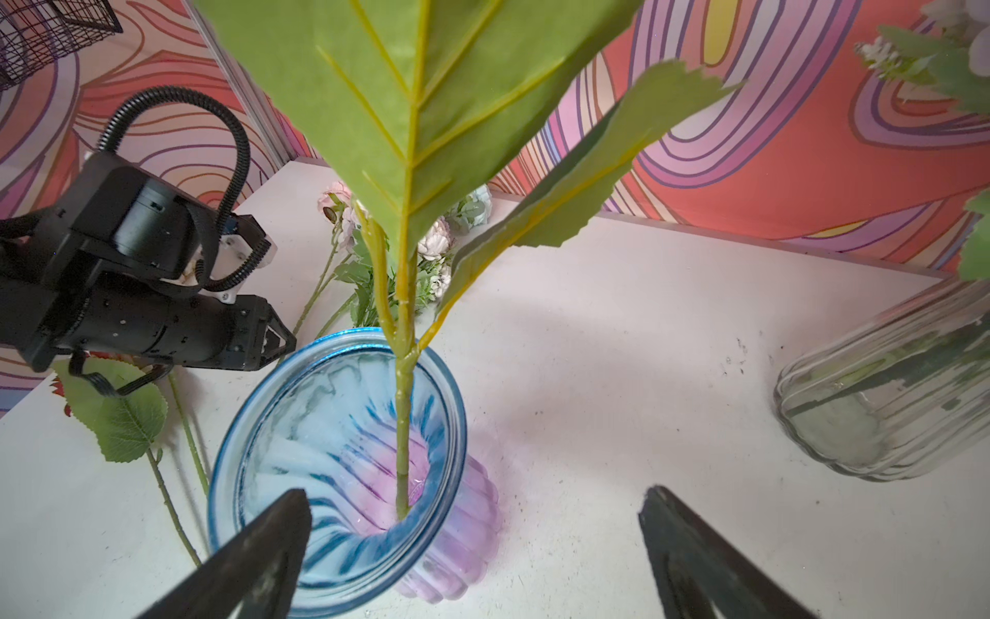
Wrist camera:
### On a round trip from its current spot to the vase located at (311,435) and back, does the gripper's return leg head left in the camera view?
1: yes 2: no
2

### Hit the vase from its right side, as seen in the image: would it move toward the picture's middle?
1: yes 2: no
2

